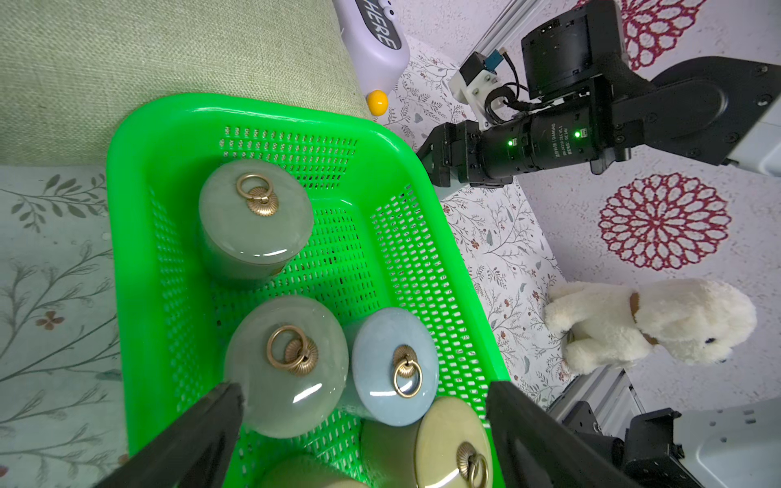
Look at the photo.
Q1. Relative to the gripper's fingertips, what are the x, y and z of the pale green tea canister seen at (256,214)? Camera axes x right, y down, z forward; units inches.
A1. [-3.1, -2.7, 3.5]

